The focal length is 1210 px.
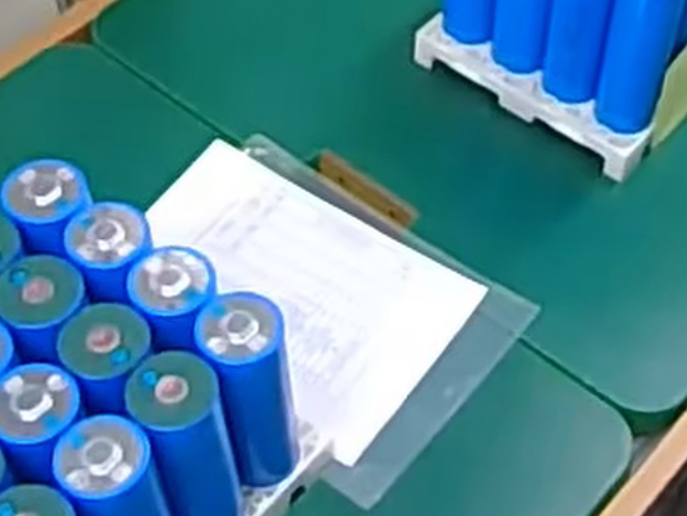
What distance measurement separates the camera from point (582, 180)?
0.816m

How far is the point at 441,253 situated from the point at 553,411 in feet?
0.433

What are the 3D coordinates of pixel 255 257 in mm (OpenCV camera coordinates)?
(-54, 0, 765)

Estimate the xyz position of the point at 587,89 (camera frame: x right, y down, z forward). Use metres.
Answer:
(0.162, -0.111, 0.797)

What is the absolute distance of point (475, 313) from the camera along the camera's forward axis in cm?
73.3

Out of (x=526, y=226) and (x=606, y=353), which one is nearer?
(x=606, y=353)

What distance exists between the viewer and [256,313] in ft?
1.826

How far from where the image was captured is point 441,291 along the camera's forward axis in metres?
0.745

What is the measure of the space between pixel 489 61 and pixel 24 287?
388 mm

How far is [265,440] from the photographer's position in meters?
0.627

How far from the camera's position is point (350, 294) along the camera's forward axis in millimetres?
749

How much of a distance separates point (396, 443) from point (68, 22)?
0.424 meters

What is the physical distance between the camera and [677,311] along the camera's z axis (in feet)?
2.427

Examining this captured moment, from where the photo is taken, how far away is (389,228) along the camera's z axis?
784mm

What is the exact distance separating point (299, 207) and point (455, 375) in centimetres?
16.2

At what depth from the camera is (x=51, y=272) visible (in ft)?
1.897

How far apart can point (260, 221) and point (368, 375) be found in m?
0.136

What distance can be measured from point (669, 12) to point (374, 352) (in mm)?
269

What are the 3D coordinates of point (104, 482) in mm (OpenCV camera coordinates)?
(-99, 94, 510)
